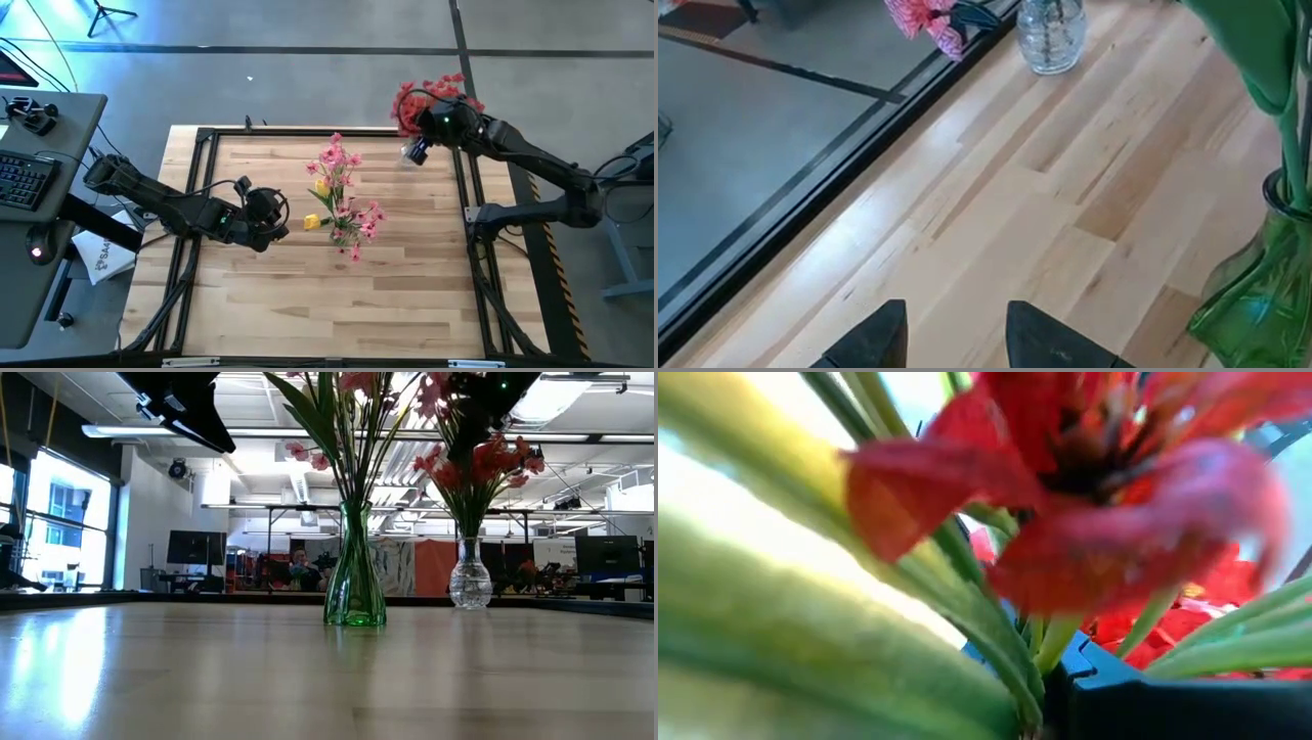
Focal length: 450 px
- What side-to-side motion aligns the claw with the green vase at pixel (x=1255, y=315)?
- Right by 17.6 cm
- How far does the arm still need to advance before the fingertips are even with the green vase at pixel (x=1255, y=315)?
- About 12.3 cm
